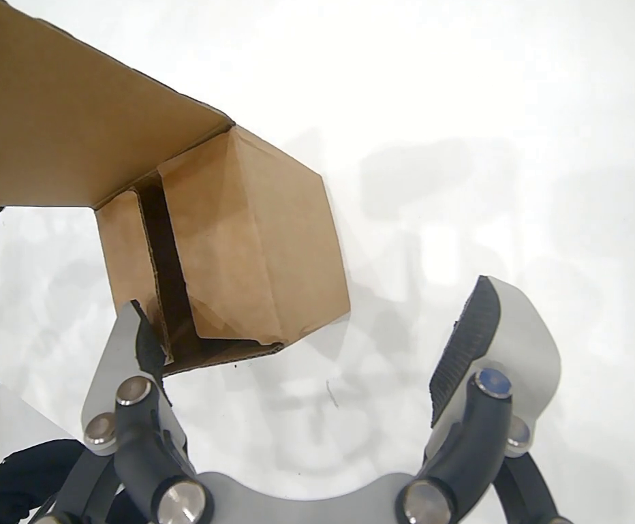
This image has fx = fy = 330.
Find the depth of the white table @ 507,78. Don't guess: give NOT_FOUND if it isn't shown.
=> Around 15.1 cm.
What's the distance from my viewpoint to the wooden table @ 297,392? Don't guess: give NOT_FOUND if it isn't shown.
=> NOT_FOUND
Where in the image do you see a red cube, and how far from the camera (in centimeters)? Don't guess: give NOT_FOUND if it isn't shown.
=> NOT_FOUND
